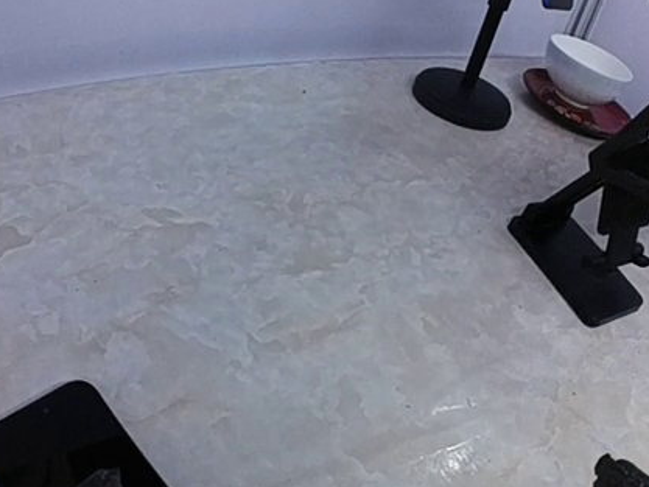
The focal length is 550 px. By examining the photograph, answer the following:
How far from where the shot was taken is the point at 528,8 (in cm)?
72.1

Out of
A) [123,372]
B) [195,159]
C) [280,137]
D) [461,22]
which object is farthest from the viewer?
[461,22]

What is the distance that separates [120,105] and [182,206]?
0.15 meters

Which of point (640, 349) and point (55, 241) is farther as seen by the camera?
point (640, 349)

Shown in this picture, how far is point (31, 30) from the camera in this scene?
43.5 cm

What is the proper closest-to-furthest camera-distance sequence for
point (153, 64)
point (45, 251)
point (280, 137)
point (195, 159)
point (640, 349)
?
point (45, 251), point (640, 349), point (195, 159), point (280, 137), point (153, 64)

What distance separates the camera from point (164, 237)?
1.155 feet

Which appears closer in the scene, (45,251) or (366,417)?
(366,417)

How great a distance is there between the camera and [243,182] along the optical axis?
40.7 cm

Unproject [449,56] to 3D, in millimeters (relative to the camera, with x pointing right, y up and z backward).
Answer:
(169, 256, -712)

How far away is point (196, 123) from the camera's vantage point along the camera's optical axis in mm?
453

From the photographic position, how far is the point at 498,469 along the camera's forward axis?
270mm

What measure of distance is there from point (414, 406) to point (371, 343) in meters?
0.05

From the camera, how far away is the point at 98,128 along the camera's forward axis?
42.4 centimetres

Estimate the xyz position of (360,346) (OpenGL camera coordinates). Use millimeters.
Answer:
(21, -60, -318)

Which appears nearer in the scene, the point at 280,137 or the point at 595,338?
the point at 595,338

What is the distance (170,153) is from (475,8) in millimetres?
481

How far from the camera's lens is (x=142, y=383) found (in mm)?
272

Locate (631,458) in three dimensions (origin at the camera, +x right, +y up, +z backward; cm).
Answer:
(18.6, -13.3, -28.3)

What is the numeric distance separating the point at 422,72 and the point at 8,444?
1.750 ft

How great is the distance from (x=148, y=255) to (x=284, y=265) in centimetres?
8.7

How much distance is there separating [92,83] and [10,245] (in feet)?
0.81

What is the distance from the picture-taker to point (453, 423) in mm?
288
